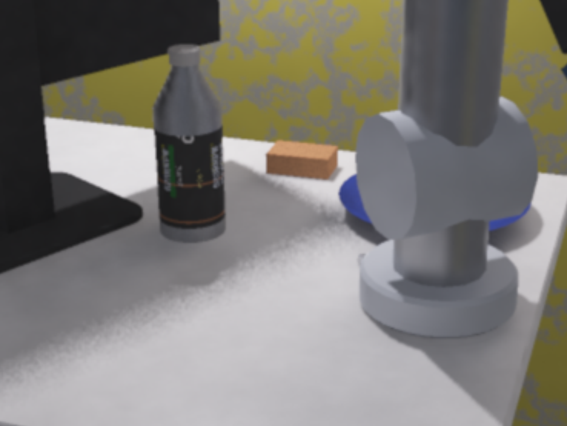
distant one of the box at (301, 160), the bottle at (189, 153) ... the box
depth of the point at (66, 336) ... 0.900 m
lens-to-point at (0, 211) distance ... 1.061 m
